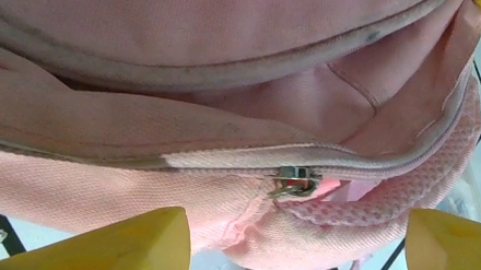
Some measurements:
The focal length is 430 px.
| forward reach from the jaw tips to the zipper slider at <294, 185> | 0.7 inches. |
